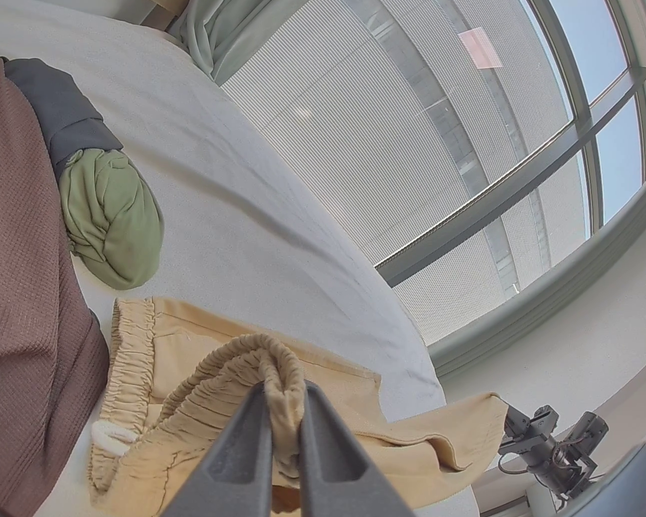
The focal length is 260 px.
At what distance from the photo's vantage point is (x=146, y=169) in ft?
0.868

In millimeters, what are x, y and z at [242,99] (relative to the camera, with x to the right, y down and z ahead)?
(-337, -705, 990)

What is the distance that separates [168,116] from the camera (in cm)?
37.4

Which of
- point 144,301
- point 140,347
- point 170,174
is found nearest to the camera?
point 140,347

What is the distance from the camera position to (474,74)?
3.325ft

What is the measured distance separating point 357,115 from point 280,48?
45.3 cm

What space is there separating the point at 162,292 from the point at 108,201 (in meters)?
0.094

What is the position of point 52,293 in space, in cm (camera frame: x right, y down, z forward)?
(-15.7, 2.3, 10.1)

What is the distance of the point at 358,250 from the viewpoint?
4.199 ft

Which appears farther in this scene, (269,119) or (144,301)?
(269,119)

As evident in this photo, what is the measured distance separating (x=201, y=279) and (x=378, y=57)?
1.204m

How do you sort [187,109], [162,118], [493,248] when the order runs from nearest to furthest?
[162,118] → [187,109] → [493,248]

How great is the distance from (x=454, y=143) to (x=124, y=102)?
138.5 centimetres

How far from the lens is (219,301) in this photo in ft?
0.880

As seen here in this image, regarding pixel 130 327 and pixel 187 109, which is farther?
pixel 187 109

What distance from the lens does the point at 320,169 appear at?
121.1cm

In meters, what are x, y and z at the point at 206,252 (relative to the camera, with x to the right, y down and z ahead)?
(-0.141, -0.007, 0.293)

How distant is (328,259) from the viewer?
697 millimetres

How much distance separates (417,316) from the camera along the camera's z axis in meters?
1.655

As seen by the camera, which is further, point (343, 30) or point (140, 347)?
point (343, 30)

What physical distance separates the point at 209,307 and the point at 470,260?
5.166 ft

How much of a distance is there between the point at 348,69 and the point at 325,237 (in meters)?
0.774

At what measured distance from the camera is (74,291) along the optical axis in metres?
0.126
